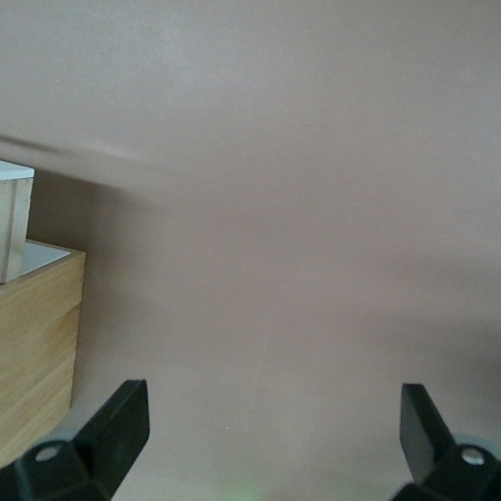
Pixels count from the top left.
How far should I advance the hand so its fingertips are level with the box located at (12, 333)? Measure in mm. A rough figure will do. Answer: 302 mm
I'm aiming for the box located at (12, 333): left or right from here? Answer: Left
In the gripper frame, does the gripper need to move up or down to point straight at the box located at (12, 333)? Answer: Down
